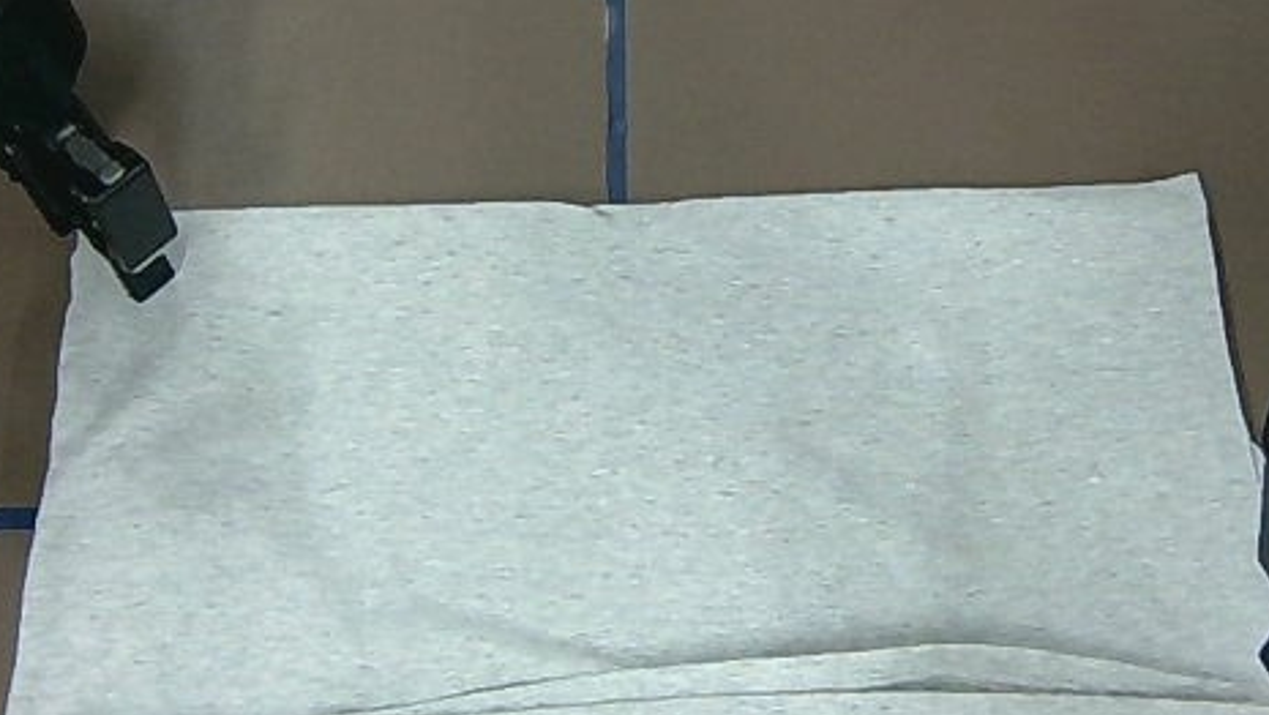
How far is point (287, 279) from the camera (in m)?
0.854
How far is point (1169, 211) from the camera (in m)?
0.882
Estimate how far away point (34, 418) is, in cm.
83.6
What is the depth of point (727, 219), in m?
0.878
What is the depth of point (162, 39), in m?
0.920
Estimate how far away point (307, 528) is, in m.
0.812
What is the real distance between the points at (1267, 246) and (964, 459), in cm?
18.7
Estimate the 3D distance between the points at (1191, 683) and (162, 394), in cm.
45.6
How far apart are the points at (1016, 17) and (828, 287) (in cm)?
18.6
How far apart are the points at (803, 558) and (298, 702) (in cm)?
22.1
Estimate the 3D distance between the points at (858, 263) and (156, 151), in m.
0.337
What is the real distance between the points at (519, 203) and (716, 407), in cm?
13.5
